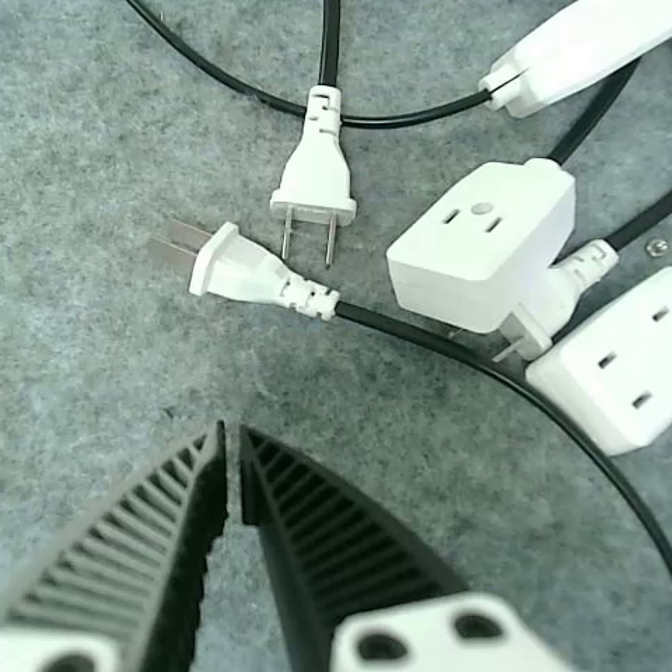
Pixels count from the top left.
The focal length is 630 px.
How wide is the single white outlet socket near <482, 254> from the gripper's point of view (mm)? 27 mm
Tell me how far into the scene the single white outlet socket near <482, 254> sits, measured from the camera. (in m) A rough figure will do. 0.12 m
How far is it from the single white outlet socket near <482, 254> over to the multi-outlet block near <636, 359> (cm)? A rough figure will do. 4 cm
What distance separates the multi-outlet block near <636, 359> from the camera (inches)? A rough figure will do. 5 in
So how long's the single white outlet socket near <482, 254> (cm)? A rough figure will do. 4 cm
